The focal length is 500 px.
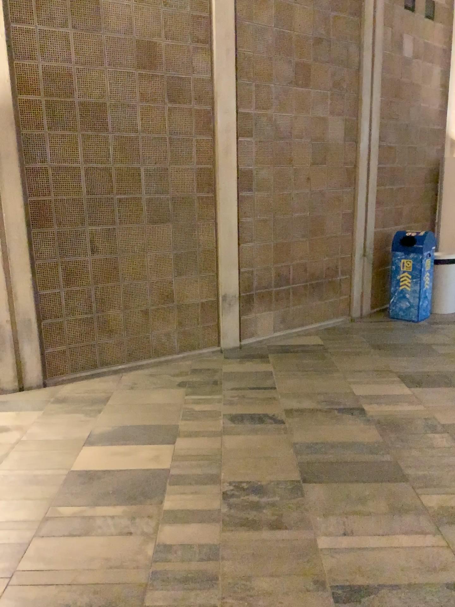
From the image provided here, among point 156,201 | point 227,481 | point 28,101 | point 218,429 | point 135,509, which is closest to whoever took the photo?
point 135,509

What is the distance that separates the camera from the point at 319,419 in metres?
3.57

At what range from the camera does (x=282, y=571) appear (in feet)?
7.13

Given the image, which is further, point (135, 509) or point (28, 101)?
point (28, 101)

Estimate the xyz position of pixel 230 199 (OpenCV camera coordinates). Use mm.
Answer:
(32, -937, 4824)

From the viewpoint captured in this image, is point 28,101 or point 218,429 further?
point 28,101

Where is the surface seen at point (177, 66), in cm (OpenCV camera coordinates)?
(-42, -200, 436)

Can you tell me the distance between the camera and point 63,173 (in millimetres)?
4070

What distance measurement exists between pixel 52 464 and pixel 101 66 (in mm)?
3047

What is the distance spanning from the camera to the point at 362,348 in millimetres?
4992

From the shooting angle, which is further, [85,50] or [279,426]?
[85,50]

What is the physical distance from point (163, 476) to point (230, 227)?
2633 mm

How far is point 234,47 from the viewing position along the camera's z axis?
15.1ft

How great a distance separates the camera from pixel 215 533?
2422 millimetres

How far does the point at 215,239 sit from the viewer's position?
4.86m

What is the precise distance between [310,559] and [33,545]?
1.29m

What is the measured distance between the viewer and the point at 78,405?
12.8ft

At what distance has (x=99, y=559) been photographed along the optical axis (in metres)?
2.27

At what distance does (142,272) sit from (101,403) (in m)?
1.25

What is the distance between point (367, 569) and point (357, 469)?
0.79 metres

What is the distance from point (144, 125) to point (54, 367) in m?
2.22

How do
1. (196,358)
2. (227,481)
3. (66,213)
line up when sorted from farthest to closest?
(196,358)
(66,213)
(227,481)

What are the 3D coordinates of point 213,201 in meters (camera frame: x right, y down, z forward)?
(-0.13, -0.91, 4.78)
